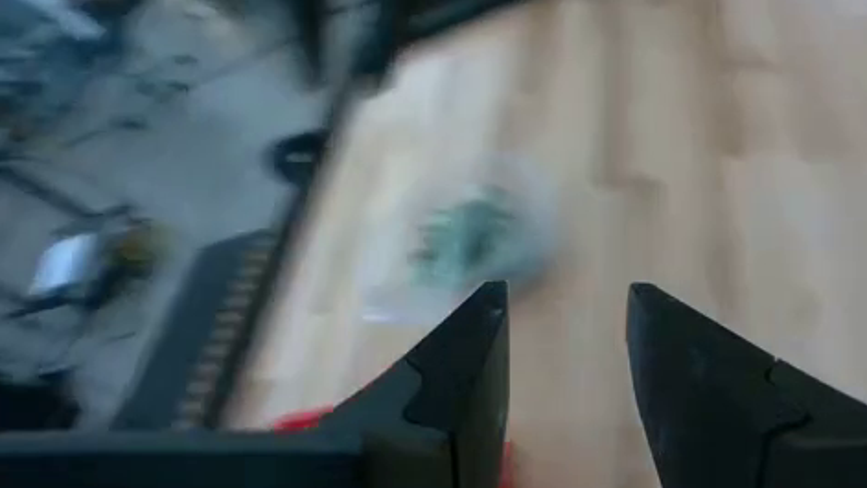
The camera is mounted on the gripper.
Along the direction of approach, how far does the tub located at <464, 238> lie ahead of the tips?

0.281 metres

How far across, left or right, is the tub located at <464, 238> from the jaws?

0.046 metres to the left

